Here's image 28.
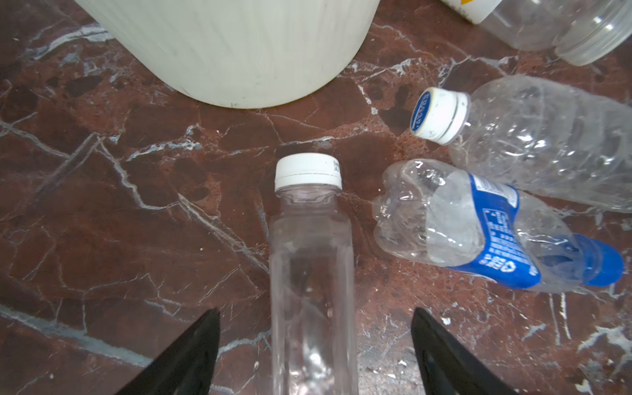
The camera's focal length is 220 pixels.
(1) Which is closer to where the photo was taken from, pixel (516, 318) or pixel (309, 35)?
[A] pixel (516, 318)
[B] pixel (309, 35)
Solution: B
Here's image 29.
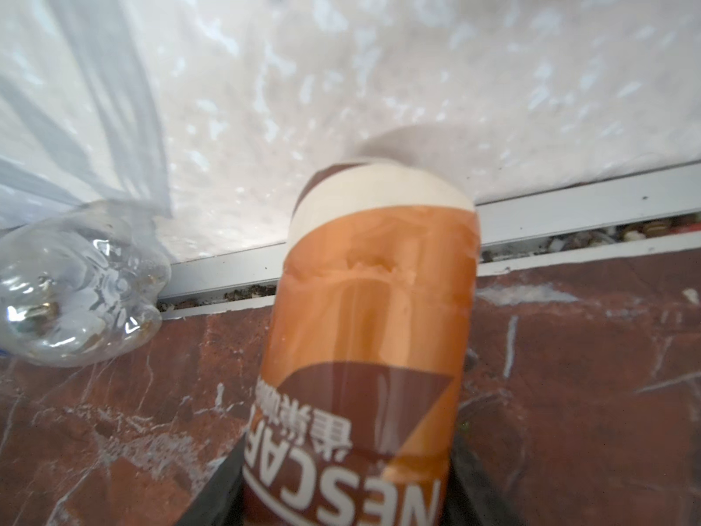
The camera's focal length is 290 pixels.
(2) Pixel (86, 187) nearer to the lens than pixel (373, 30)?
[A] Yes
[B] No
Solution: B
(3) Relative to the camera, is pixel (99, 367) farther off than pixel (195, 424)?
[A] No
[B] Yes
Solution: B
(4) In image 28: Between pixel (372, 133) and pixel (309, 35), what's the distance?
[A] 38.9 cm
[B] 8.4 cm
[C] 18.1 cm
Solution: B
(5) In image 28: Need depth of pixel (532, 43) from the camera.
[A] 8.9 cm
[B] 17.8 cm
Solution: B
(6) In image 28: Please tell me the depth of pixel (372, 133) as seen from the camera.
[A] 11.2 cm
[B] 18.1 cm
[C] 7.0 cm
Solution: B
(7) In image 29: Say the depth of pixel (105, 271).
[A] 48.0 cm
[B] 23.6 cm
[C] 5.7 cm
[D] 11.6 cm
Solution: D
